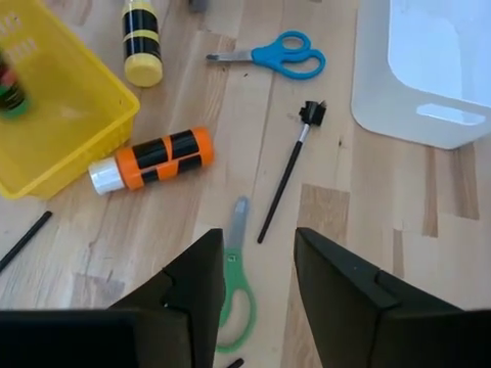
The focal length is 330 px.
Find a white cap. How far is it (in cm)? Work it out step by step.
Location: (104, 172)
Opposite edges: (100, 162), (111, 191)
Apparent size = √((111 - 100)² + (191 - 162)²) = 31 px
Actual size ≈ 2.4 cm
Distance = focal length · actual size / apparent size = 330 · 2.4 / 31 = 25.5 cm
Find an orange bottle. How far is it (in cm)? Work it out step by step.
Location: (147, 163)
Opposite edges: (92, 179), (212, 144)
Apparent size = √((212 - 92)² + (179 - 144)²) = 125 px
Actual size ≈ 9.8 cm
Distance = focal length · actual size / apparent size = 330 · 9.8 / 125 = 25.9 cm
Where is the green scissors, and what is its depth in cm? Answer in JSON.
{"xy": [236, 284], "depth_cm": 26.8}
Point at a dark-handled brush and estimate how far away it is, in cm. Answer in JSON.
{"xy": [311, 112], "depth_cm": 32.6}
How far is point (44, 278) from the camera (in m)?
0.26
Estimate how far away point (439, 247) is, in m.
0.30
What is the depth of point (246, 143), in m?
0.31
